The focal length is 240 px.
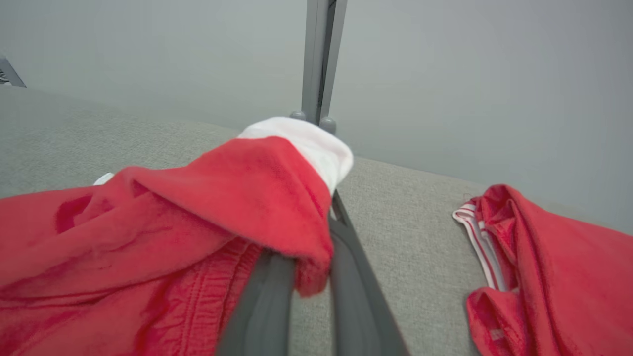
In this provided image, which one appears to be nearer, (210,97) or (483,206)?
(483,206)

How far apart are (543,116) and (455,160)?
0.554 feet

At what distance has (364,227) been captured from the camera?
0.204 m

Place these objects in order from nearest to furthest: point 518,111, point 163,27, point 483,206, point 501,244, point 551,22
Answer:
1. point 501,244
2. point 483,206
3. point 551,22
4. point 518,111
5. point 163,27

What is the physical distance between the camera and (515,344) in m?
0.132

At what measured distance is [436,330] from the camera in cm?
15.1

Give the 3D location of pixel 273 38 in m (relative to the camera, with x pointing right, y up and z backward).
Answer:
(-0.080, 0.256, -0.461)

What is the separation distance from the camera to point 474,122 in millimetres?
470

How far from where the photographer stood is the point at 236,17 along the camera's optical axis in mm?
451

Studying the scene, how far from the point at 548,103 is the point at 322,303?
52.3 cm

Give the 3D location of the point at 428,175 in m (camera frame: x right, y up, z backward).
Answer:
(0.132, -0.003, -0.284)

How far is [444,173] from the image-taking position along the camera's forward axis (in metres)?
0.567

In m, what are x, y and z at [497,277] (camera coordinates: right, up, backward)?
(0.136, -0.078, -0.177)

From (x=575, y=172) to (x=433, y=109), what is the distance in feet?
1.089

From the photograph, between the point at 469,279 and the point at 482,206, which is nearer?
the point at 469,279

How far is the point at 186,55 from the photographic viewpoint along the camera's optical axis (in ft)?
1.737

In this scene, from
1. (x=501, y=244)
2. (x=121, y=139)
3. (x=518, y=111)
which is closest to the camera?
(x=501, y=244)

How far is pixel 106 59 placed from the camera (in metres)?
0.593

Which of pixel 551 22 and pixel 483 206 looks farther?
pixel 551 22

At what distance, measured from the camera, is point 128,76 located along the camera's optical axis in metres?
0.612

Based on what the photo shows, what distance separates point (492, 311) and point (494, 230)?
0.061 metres

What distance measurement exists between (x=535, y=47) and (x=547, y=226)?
33.5cm

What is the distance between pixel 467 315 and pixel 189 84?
2.176 feet
